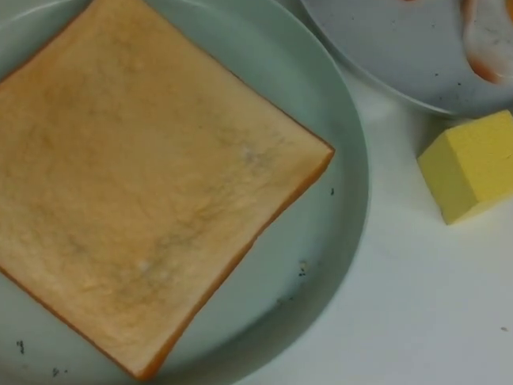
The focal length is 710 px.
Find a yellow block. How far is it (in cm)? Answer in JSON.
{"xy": [478, 164], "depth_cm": 30.1}
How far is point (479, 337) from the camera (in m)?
0.314
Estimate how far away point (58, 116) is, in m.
0.275
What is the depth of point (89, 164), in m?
0.273
